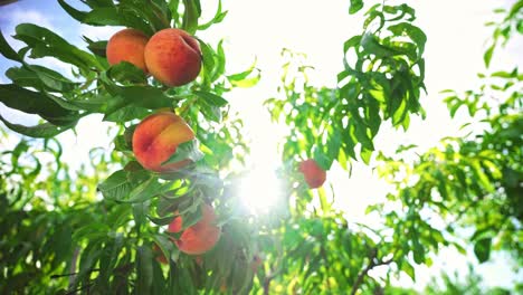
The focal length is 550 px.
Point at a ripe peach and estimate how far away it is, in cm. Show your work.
Location: (160, 141)
Opposite edges: (144, 167), (177, 115)
Span in pixels = sqrt((177 - 144)^2 + (167 - 115)^2) = 62 px
Actual span: about 7.1 cm
Depth = focal length * actual span / span in pixels = 550 * 7.1 / 62 = 63.0 cm
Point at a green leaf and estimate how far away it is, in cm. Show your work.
Location: (54, 46)
Opposite edges: (16, 29), (101, 67)
Span in pixels = sqrt((101 - 16)^2 + (67 - 29)^2) = 93 px
Actual span: about 10.8 cm
Depth = focal length * actual span / span in pixels = 550 * 10.8 / 93 = 63.9 cm
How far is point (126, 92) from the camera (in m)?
0.574
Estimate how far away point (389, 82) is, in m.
0.825
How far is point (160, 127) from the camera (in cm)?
64.3
